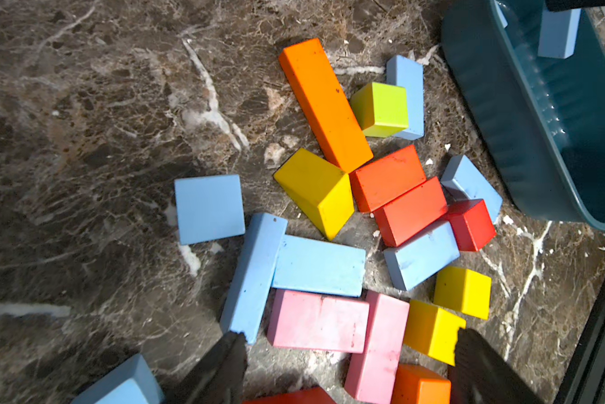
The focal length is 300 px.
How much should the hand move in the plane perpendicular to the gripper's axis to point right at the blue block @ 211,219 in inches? left 2.6 in / up 0.1 in
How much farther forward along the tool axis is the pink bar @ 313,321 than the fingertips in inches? 2.3 in
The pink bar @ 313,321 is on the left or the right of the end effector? left
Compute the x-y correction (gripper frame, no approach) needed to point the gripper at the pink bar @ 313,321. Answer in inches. left 0.7 in / down 2.6 in
